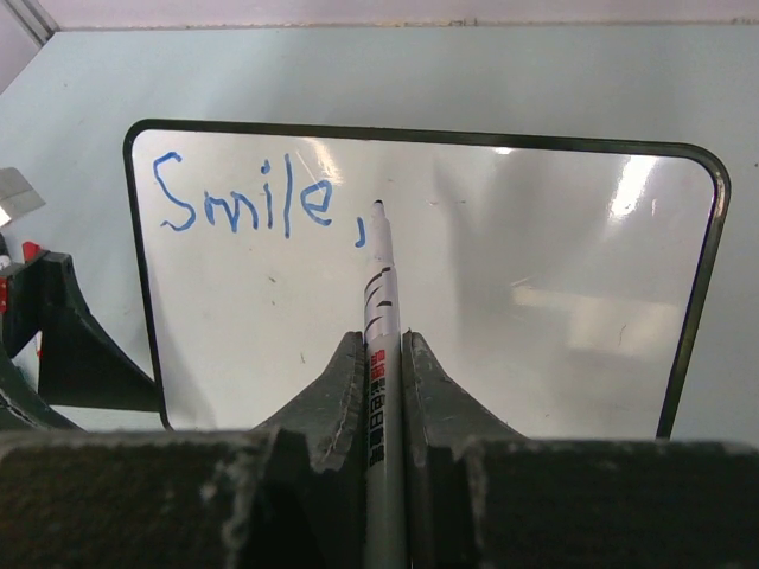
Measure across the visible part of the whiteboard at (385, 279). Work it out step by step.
Actual span ≈ 29.3 cm
Opposite edges: (139, 274), (705, 286)
Span in the image = √((705 − 139)² + (286 − 274)²) = 566 px
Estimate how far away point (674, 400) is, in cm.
23.6
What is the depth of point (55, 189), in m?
0.543
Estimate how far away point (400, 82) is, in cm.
52.8
